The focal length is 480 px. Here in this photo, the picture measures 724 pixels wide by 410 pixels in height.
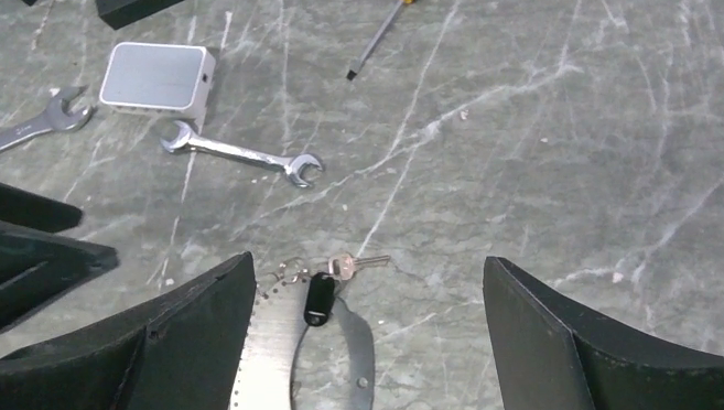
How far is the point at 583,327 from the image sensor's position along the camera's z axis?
0.083 m

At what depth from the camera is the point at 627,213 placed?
398 mm

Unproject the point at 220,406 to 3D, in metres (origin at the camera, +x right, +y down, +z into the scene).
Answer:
(-0.036, 0.051, 0.122)

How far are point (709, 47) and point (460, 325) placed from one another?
34.4 cm

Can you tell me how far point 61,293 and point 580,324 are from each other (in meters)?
0.303

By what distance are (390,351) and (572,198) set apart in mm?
206

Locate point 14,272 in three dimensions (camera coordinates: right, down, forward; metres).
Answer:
(-0.192, 0.037, 0.272)

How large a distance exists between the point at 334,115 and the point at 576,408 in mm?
416

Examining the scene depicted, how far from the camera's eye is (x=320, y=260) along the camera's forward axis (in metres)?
0.435

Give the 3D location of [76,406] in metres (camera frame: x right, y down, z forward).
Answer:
(-0.039, 0.027, 0.066)

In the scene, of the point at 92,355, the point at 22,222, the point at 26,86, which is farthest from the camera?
the point at 26,86

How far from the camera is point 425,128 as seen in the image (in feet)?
1.474

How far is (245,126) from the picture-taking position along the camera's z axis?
0.483 metres

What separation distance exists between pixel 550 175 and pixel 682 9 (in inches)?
8.29

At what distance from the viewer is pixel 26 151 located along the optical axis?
52.0 centimetres

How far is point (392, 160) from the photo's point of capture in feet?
1.467

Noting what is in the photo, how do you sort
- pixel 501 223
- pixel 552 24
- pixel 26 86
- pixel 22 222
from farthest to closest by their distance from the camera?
pixel 26 86, pixel 552 24, pixel 501 223, pixel 22 222

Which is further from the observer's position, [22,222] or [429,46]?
[429,46]

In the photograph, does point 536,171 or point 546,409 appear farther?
point 536,171

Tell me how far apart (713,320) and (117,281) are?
525 millimetres

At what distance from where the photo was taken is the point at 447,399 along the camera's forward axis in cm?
38.7

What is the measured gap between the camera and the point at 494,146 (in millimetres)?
433

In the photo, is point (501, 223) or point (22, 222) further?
point (501, 223)
